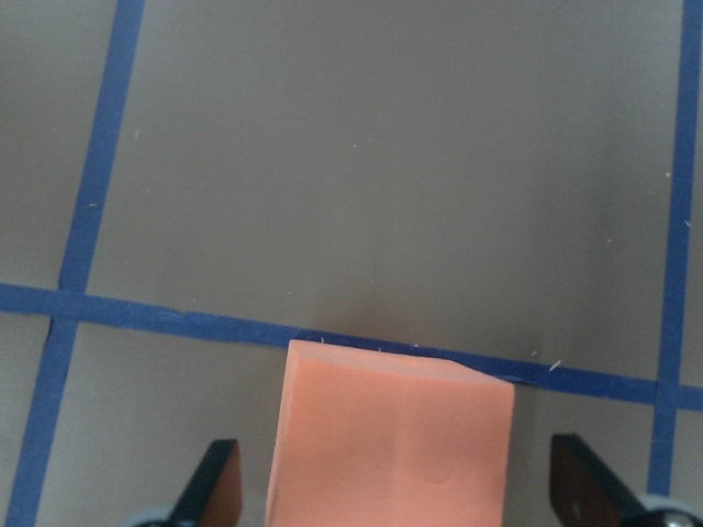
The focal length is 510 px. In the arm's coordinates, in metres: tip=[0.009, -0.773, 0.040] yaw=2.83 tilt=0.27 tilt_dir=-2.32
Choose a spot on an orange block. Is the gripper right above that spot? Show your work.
Orange block: pixel (391, 439)
Going straight down, the gripper lands at: (392, 450)
Gap right in the image ≈ -0.006 m
Gap up in the image ≈ 0.009 m
Image right, in the arm's axes = (cos(yaw), sin(yaw)) = (cos(2.83), sin(2.83)) = (-0.952, 0.307)
Image up, in the arm's axes = (-sin(yaw), cos(yaw)) = (-0.307, -0.952)
Move = gap right × image right + gap up × image up = -0.006 × (-0.952, 0.307) + 0.009 × (-0.307, -0.952) = (0.003, -0.010) m
Target = tip + move = (0.009, -0.773) + (0.003, -0.010) = (0.012, -0.783) m
Distance to move = √(0.003² + (-0.010)²) = 0.010 m
Lined up (within 0.02 m)? 0.010 < 0.02, so yes
